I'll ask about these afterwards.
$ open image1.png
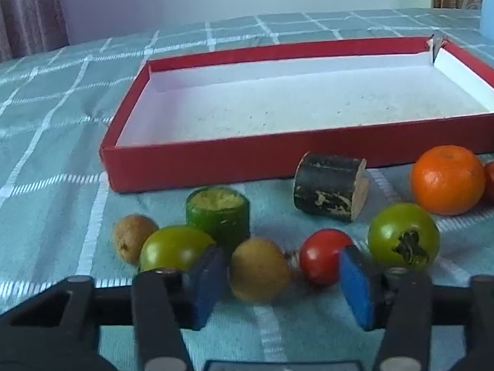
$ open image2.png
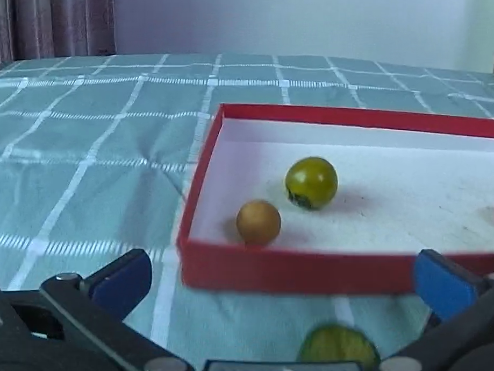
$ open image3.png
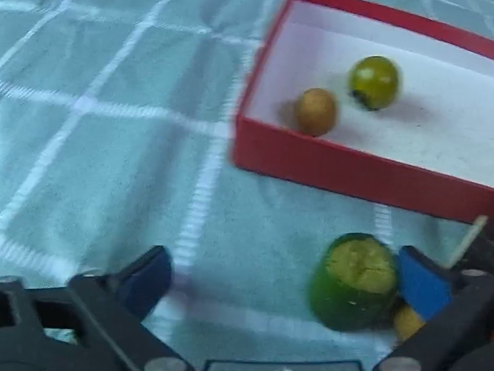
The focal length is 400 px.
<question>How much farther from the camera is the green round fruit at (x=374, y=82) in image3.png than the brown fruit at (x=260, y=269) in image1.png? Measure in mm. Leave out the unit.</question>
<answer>85</answer>
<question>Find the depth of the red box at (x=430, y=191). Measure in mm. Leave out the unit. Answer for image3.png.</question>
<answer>191</answer>
